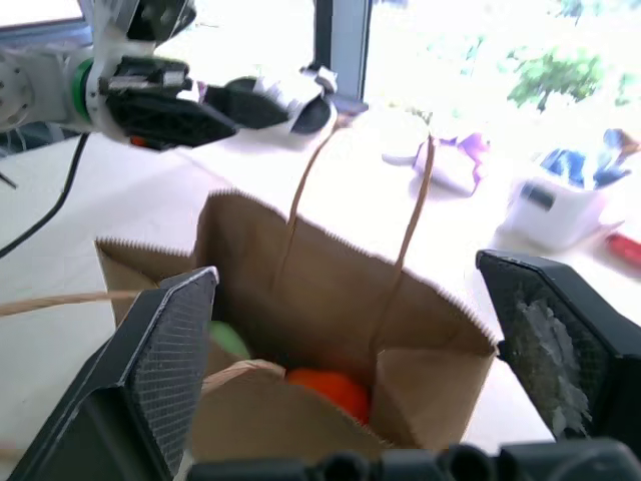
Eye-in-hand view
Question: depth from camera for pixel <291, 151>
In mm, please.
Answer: 649 mm.

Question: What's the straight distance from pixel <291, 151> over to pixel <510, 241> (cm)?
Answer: 35.7 cm.

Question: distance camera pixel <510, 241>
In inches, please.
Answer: 18.5 in.

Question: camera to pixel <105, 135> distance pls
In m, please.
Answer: 0.277 m.

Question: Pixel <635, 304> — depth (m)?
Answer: 0.389 m.

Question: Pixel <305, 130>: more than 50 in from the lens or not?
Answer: No.

